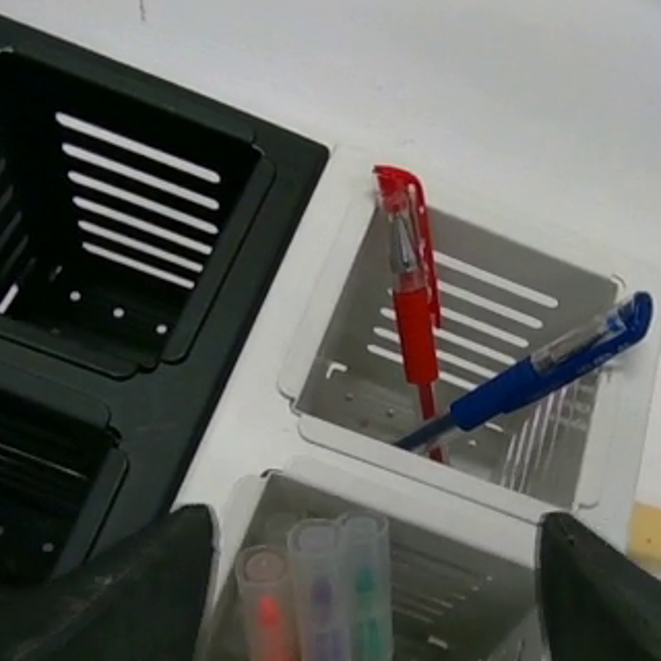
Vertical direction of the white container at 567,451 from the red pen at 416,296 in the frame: down
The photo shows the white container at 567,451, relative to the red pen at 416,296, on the right.
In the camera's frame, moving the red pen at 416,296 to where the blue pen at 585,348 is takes 4.5 cm to the right, 1.7 cm down and 1.7 cm back.
